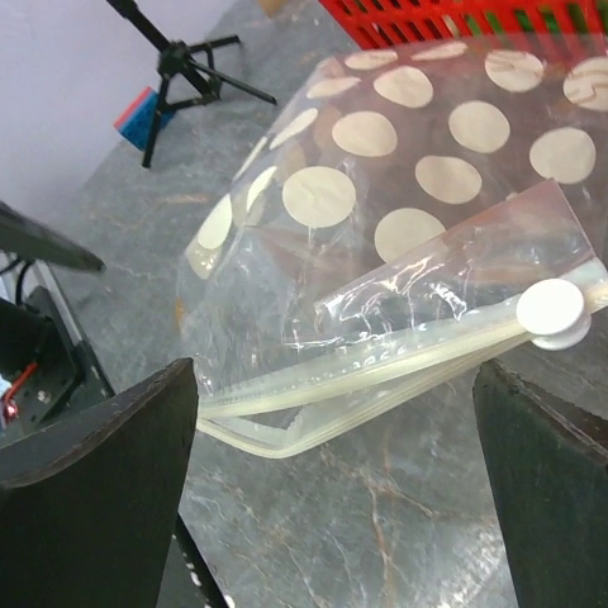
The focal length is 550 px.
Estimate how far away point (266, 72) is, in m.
0.553
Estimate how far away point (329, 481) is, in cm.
27.9
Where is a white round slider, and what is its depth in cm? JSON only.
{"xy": [550, 310], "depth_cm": 12.7}
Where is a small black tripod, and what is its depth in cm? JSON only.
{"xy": [176, 63], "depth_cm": 53.3}
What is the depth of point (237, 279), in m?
0.212
